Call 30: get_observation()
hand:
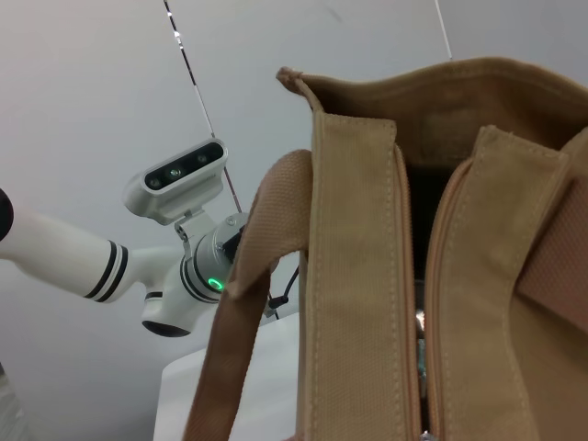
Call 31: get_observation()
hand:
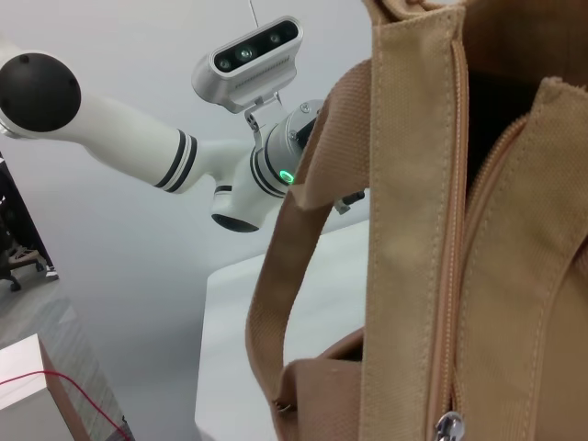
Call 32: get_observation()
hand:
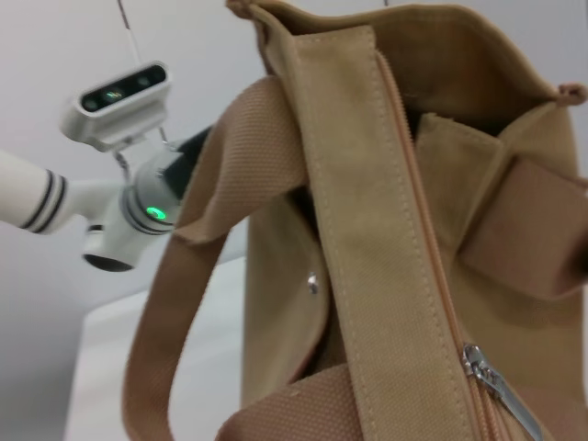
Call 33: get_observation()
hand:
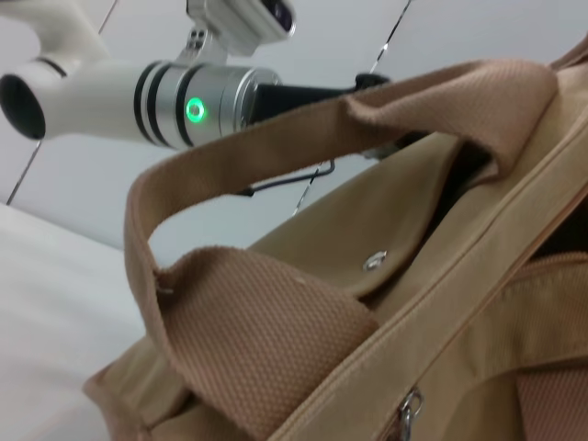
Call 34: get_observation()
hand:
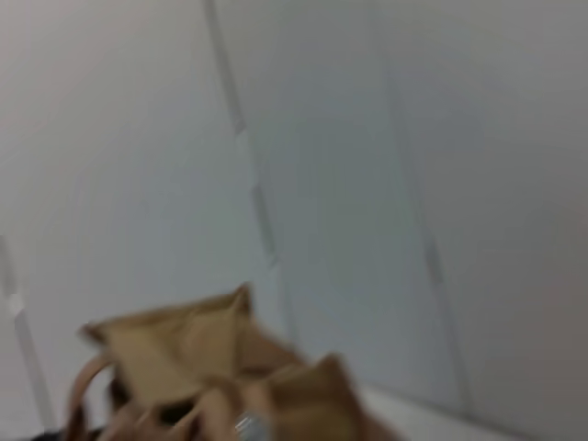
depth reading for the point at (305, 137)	827 mm
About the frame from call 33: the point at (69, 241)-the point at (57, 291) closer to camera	the point at (57, 291)
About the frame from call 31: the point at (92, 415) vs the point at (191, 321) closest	the point at (191, 321)
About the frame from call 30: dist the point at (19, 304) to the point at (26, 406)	157 mm
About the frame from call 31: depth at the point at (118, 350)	899 mm
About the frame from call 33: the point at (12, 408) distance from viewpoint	393 mm
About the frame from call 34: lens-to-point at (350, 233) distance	798 mm
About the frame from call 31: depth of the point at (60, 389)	1357 mm
